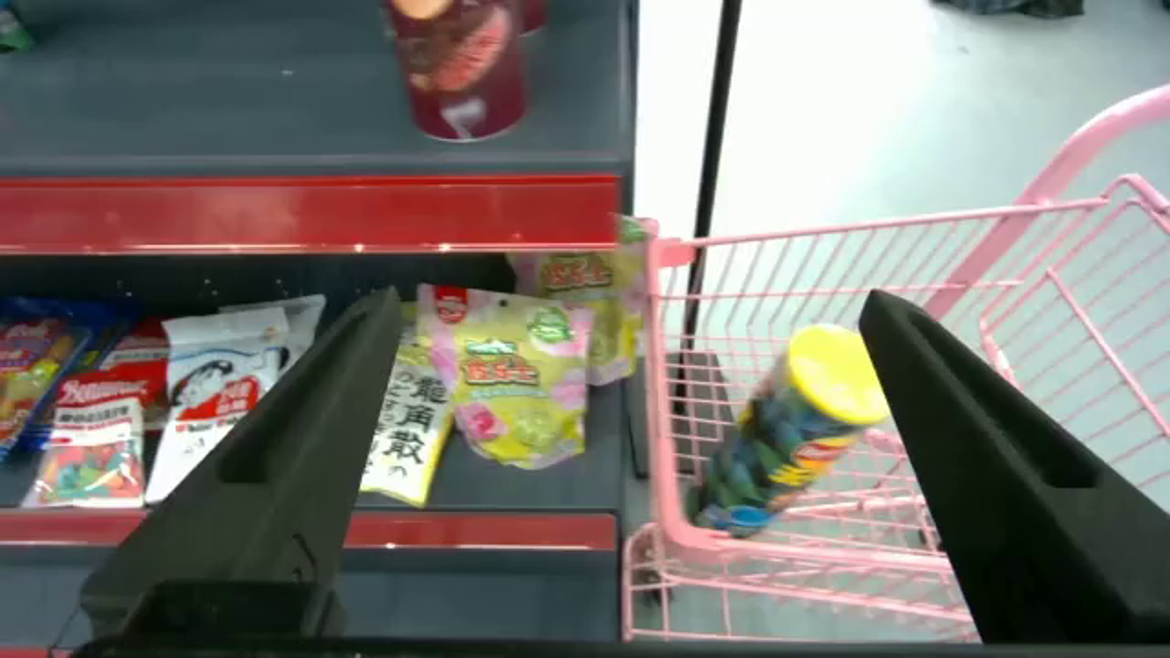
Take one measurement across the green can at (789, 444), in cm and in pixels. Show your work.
True size: about 6.6 cm
Endpoints: (750, 399), (817, 476)
Size in pixels = sqrt((817 - 750)^2 + (476 - 399)^2) = 102 px
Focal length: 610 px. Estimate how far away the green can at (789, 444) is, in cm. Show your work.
Depth = focal length * true size / size in pixels = 610 * 6.6 / 102 = 39.5 cm
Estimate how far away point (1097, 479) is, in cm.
7.7
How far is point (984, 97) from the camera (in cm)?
217.8
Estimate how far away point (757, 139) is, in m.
2.03
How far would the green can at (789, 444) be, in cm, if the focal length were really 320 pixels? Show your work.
Depth = focal length * true size / size in pixels = 320 * 6.6 / 102 = 20.7 cm
